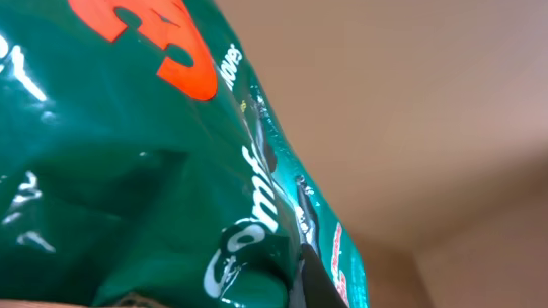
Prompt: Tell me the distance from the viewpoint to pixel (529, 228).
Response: 88cm

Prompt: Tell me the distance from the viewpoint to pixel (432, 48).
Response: 57cm

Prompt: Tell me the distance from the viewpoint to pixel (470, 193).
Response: 89cm

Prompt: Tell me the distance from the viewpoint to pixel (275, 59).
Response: 58cm

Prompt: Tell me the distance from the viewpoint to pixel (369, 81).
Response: 62cm

